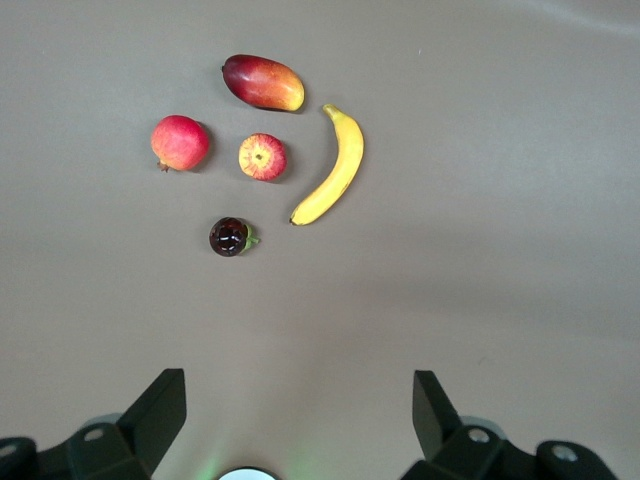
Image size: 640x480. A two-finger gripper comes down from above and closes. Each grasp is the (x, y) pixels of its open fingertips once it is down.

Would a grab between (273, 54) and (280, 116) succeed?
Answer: Yes

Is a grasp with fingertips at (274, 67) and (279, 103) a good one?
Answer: No

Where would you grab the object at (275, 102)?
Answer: [[261, 114], [266, 52]]

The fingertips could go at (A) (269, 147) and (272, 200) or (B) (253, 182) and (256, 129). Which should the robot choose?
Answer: B

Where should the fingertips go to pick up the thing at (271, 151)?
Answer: [[260, 186], [270, 128]]

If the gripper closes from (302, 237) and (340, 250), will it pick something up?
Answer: No

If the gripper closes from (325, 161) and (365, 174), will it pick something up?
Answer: Yes

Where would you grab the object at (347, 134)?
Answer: [[323, 169], [359, 180]]

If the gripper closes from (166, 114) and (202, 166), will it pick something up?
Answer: Yes

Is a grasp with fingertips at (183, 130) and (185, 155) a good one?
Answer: No

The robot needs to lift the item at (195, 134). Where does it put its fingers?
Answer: [[178, 173], [185, 112]]

